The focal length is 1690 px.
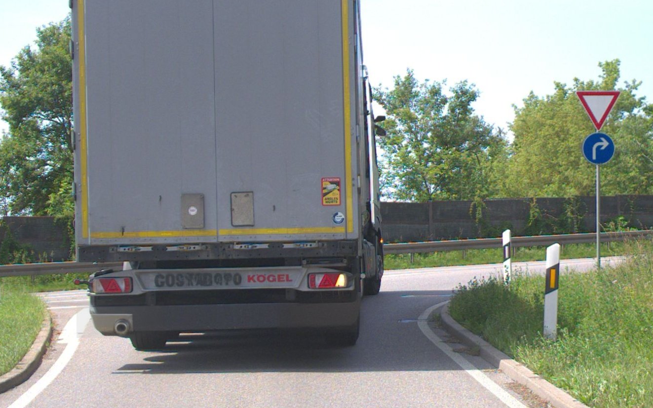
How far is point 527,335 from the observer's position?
16747 mm

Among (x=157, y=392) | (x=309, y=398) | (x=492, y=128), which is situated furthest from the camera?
(x=492, y=128)

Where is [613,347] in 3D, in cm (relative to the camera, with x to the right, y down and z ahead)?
(236, 117, 1384)

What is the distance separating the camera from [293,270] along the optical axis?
1830 centimetres

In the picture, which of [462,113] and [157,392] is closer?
[157,392]

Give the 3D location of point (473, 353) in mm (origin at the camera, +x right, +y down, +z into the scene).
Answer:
(1462, 1472, 16741)

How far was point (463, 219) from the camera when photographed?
2111 inches

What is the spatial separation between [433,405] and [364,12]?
4003mm

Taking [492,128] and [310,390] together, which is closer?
[310,390]

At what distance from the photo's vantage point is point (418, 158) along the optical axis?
54.4 m

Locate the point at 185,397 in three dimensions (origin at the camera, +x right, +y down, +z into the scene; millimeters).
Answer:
(-1099, 1497, 13170)

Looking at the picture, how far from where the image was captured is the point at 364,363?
50.4 ft

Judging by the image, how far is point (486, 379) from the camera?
47.0ft

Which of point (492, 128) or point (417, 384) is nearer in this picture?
point (417, 384)

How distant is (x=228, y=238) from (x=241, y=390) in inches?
67.1

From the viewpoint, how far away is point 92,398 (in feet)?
43.3

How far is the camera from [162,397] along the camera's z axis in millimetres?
13238

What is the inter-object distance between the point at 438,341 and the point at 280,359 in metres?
2.44

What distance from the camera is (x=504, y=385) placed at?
13.8 metres

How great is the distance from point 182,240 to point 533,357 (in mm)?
3224

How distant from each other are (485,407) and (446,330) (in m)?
7.27

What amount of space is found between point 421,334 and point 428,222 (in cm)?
3378

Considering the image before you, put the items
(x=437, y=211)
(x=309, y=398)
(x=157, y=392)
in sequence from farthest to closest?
(x=437, y=211), (x=157, y=392), (x=309, y=398)
